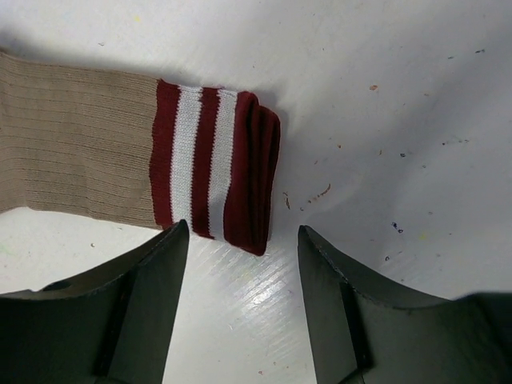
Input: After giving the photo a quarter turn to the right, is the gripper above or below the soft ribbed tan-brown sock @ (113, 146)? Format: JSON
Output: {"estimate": "below"}
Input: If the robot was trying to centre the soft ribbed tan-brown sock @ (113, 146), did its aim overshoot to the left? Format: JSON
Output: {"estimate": "no"}
